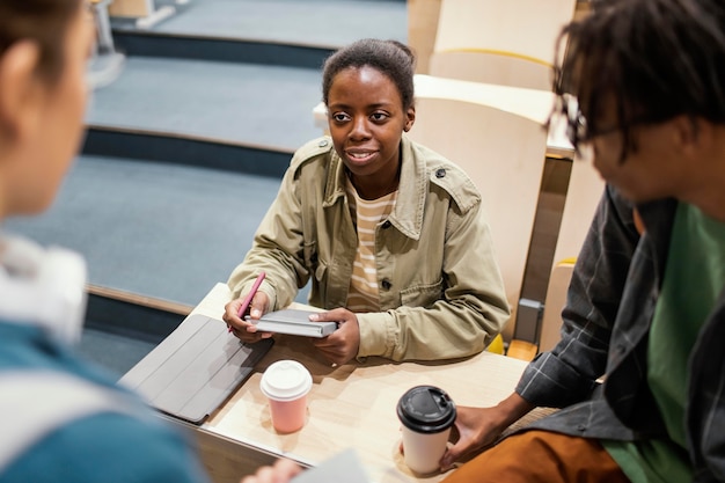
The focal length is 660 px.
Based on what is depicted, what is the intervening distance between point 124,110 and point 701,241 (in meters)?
2.90

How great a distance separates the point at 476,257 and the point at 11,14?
0.97m

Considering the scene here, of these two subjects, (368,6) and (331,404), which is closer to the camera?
(331,404)

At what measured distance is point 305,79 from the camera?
337 cm

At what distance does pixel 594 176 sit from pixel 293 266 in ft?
2.40

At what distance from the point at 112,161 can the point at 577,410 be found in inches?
107

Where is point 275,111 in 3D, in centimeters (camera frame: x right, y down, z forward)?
(-41, -60, 307)

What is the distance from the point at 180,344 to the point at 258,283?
0.58 feet

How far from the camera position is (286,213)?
4.47 feet

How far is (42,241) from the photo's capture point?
254cm

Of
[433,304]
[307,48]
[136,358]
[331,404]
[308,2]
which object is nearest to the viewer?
[331,404]

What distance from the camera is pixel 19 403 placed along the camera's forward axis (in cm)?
34

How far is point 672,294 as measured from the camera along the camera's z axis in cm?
85

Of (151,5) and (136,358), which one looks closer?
(136,358)

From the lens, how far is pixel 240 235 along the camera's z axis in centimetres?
255

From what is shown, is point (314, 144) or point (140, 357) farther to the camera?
point (140, 357)

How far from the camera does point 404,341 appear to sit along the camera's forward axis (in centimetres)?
116

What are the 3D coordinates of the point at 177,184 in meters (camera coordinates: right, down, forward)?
(-0.82, -0.25, 2.93)

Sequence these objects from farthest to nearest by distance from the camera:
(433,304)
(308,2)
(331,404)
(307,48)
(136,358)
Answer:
1. (308,2)
2. (307,48)
3. (136,358)
4. (433,304)
5. (331,404)

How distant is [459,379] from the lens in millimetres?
1146

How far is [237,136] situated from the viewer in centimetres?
291

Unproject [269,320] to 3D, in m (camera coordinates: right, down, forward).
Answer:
(-0.16, 0.13, 1.12)

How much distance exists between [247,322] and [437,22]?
68.7 inches
